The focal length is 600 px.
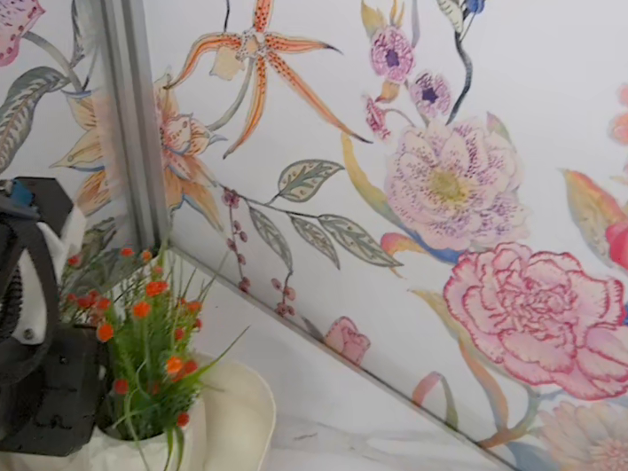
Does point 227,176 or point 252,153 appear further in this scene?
point 227,176

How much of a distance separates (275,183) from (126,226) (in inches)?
8.67

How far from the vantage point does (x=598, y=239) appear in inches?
15.12

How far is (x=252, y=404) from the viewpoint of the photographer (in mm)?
502

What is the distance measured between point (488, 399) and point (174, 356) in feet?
0.913

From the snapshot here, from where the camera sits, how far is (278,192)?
0.569 meters

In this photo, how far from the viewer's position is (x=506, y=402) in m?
0.509

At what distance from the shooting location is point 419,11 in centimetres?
38.9

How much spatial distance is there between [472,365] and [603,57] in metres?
0.274

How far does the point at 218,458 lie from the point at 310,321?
6.26 inches

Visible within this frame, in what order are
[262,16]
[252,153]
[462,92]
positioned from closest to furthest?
1. [462,92]
2. [262,16]
3. [252,153]

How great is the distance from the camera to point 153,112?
0.621 metres

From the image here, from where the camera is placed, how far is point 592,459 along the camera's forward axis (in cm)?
47.6

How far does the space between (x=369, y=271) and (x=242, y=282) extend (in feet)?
0.613

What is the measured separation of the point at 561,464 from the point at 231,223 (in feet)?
1.240

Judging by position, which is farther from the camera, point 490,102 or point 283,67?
point 283,67

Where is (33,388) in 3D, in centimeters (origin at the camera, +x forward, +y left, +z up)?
(32.5, 14.1, -7.2)

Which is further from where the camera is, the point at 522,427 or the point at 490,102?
the point at 522,427

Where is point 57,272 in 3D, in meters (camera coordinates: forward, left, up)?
(0.289, 0.117, -0.015)

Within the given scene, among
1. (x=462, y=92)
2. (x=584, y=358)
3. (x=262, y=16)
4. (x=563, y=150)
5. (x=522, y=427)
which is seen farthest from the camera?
(x=522, y=427)

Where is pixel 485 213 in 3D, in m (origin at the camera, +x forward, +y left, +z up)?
(0.431, -0.129, 0.017)

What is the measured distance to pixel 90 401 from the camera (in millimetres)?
348

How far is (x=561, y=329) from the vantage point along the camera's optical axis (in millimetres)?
438
